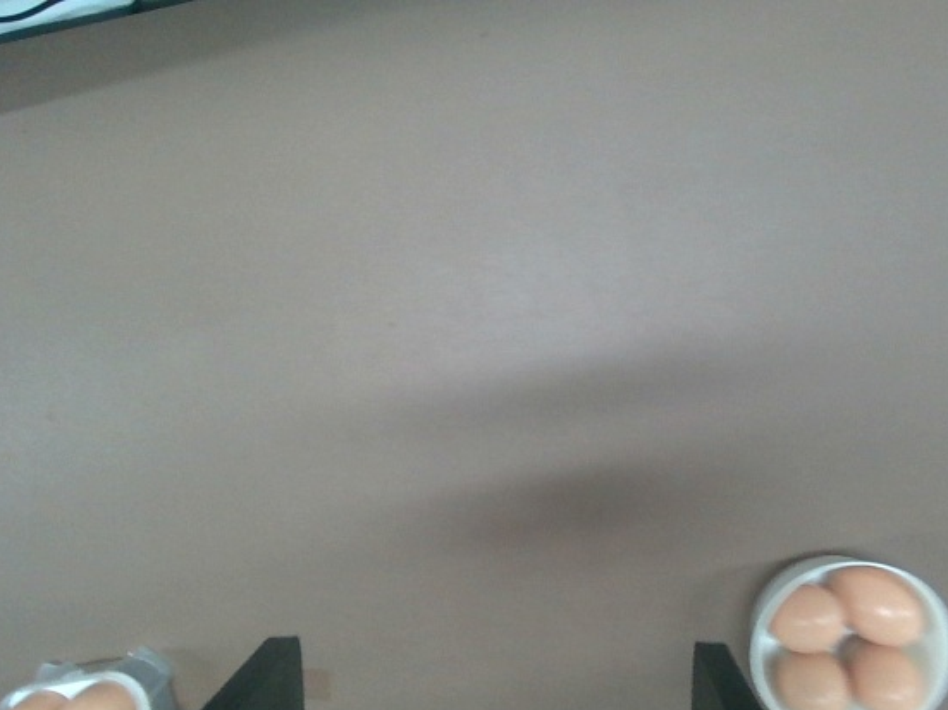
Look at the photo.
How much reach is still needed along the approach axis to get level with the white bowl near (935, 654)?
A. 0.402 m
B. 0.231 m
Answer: B.
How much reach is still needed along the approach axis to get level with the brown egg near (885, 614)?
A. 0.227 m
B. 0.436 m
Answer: A.
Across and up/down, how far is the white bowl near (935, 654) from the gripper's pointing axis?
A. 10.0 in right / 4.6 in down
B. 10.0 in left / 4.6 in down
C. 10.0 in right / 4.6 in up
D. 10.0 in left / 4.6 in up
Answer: A.
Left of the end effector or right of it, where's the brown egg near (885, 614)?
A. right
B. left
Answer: A.
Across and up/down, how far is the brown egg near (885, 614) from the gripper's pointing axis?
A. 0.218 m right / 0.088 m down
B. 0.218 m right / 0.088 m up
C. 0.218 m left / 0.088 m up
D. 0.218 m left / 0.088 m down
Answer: A.
